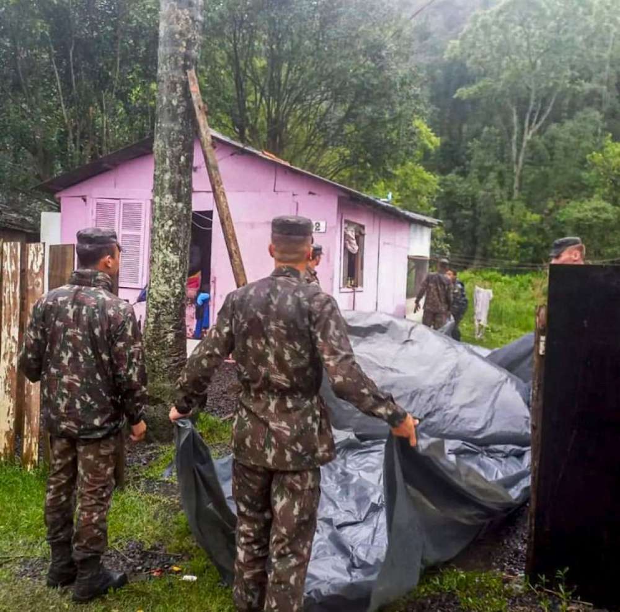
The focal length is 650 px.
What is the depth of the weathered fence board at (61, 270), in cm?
441.4
